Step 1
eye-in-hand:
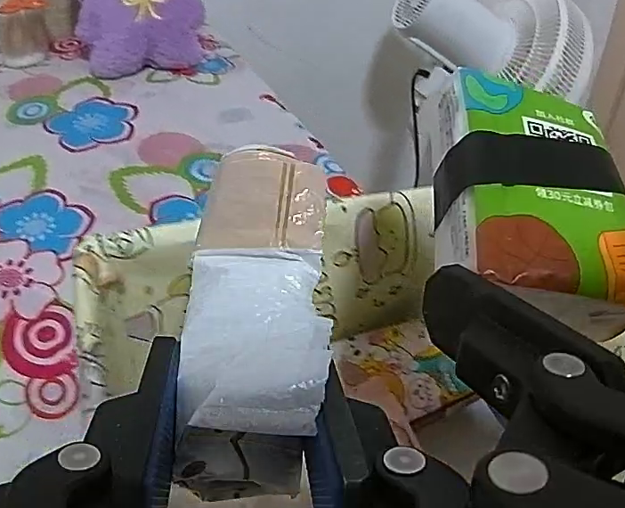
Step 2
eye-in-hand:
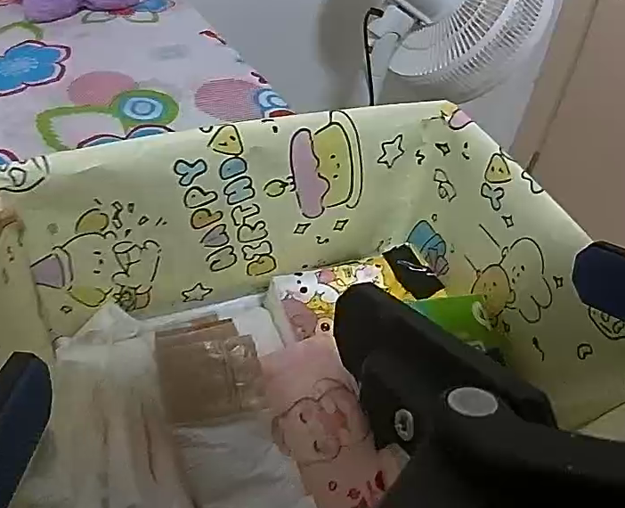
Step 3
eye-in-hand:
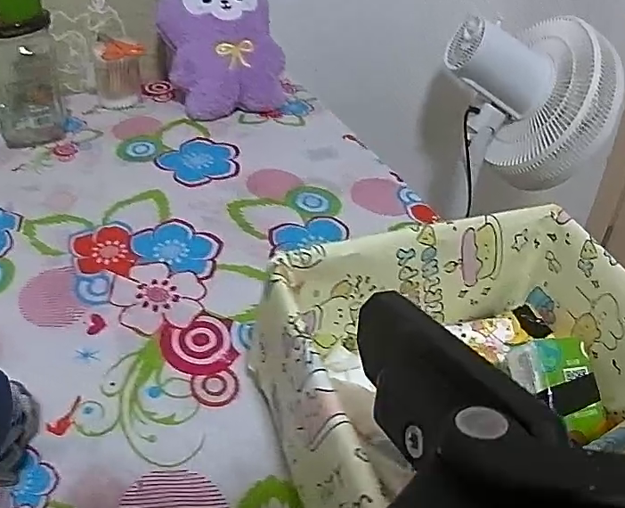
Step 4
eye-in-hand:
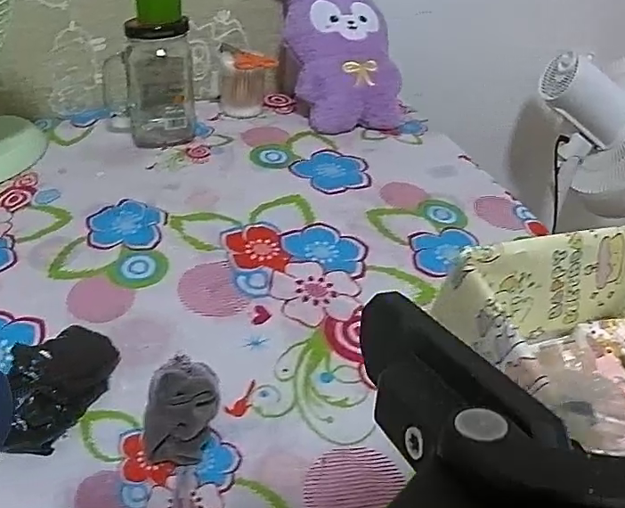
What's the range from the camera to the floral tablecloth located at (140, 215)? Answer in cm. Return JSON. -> {"value_cm": 47.7}
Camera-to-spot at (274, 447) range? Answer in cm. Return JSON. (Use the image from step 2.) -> {"value_cm": 16.8}
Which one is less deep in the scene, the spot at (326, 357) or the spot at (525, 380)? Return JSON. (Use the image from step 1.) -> {"value": "spot at (525, 380)"}
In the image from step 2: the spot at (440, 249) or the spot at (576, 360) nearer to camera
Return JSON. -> {"value": "spot at (576, 360)"}
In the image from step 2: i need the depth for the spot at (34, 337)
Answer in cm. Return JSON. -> {"value_cm": 16.2}
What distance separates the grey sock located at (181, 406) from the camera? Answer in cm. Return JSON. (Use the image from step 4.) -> {"value_cm": 26.1}
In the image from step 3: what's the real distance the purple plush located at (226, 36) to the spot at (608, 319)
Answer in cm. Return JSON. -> {"value_cm": 48.1}
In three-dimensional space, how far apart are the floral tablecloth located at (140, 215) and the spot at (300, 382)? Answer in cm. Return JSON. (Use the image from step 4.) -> {"value_cm": 23.2}
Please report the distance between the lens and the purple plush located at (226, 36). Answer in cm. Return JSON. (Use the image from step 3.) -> {"value_cm": 57.0}
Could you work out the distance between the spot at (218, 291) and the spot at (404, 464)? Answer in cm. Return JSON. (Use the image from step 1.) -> {"value_cm": 6.1}
